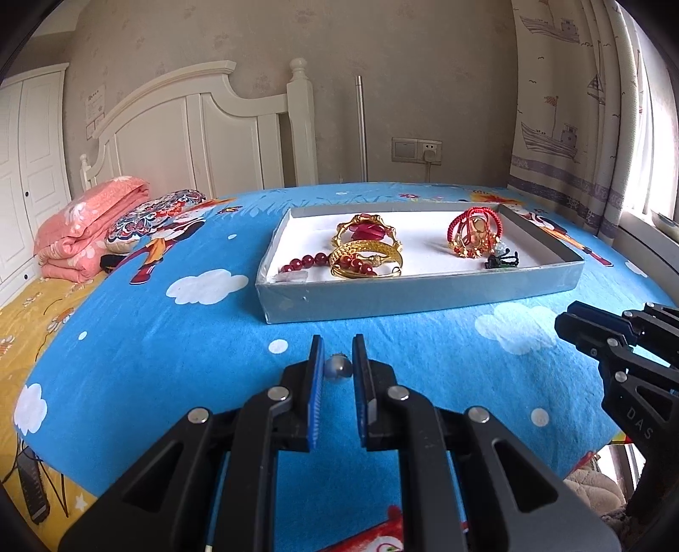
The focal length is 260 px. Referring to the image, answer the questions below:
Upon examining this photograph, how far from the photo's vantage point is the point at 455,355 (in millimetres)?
143

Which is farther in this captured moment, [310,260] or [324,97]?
[324,97]

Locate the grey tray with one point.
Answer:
(416, 293)

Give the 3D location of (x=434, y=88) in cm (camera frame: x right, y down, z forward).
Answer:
(32.0, -63.9, 66.1)

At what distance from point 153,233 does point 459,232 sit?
1.501 ft

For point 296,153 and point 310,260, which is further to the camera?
point 296,153

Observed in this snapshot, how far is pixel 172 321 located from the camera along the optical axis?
181mm

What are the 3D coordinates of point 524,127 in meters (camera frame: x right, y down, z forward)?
(0.505, -0.414, 0.485)

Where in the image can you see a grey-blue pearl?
(338, 366)

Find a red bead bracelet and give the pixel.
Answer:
(304, 261)

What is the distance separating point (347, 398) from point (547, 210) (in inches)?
22.74

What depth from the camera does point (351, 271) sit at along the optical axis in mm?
219

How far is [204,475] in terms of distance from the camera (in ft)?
0.15

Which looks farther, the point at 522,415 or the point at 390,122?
the point at 390,122

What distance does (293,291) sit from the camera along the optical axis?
0.529 ft

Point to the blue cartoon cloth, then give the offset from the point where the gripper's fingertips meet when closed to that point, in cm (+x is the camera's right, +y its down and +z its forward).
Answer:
(170, 340), offset (-12.5, 1.0, 3.2)

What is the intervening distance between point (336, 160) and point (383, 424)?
906mm

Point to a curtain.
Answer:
[573, 106]

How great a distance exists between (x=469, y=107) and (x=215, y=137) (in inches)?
36.36

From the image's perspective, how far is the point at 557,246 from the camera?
0.21 metres

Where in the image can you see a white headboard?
(204,136)

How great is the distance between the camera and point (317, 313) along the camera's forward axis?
0.566 ft

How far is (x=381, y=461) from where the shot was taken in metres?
0.09
